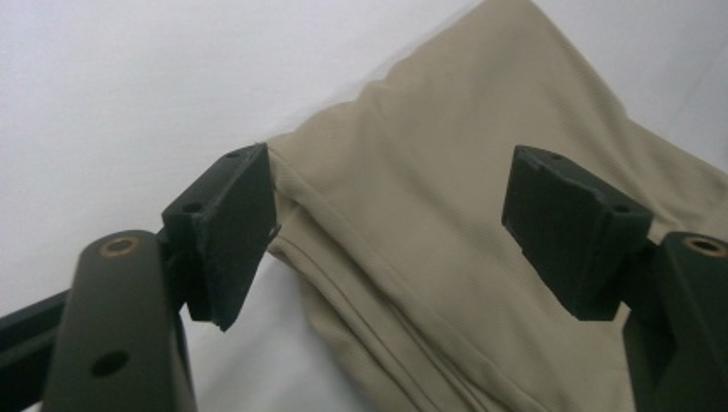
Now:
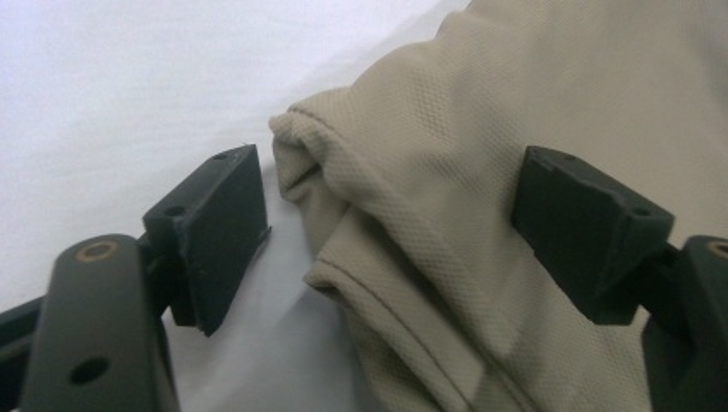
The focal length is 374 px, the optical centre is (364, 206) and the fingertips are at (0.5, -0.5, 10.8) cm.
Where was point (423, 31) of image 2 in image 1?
[354, 93]
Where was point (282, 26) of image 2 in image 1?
[260, 93]
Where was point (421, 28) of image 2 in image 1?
[350, 92]
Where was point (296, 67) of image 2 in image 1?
[269, 120]
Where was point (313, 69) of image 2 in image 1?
[280, 120]
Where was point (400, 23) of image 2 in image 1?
[338, 88]
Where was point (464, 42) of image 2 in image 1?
[370, 99]
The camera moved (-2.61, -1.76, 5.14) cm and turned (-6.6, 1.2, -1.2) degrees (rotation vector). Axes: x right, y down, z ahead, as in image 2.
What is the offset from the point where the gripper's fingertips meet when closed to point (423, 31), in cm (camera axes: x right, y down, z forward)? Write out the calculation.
Match in image 1: (354, 93)
Lens distortion: small
With the camera's turn undone = (354, 93) rotated by (6.6, -1.2, 1.2) degrees = (348, 44)
Disparity in x = 348 - 423 = -75 px
Pixels from centre = 348 - 364 = -16 px
Depth = (focal length * move right - pixels from centre * move ahead) / disparity = (374 * (-2.61) - (-16) * 5.14) / (-75) = (-976.14 - (-82.24)) / (-75) = -893.9 / (-75) = 11.9 cm
Right of the camera = (x - centre x) * depth / focal length = (423 - 364) * 11.9 / 374 = 1.9 cm
Down from the camera = (y - centre y) * depth / focal length = (31 - 206) * 11.9 / 374 = -5.6 cm
Offset = (right, down, depth) - fingertips = (1.9, -5.6, 11.9) - (0.5, -0.5, 10.8) = (1.4, -5.1, 1.1) cm
Between the fingers? no
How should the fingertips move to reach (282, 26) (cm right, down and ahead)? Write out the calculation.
Match in image 1: (260, 93)
Lens distortion: small
With the camera's turn undone = (260, 93) rotated by (6.6, -1.2, 1.2) degrees = (250, 41)
Disparity in x = 250 - 282 = -32 px
Pixels from centre = 250 - 364 = -114 px
Depth = (focal length * move right - pixels from centre * move ahead) / disparity = (374 * (-2.61) - (-114) * 5.14) / (-32) = (-976.14 - (-585.96)) / (-32) = -390.18 / (-32) = 12.2 cm
Right of the camera = (x - centre x) * depth / focal length = (282 - 364) * 12.2 / 374 = -2.7 cm
Down from the camera = (y - centre y) * depth / focal length = (26 - 206) * 12.2 / 374 = -5.9 cm
Offset = (right, down, depth) - fingertips = (-2.7, -5.9, 12.2) - (0.5, -0.5, 10.8) = (-3.2, -5.4, 1.4) cm
Between the fingers? no
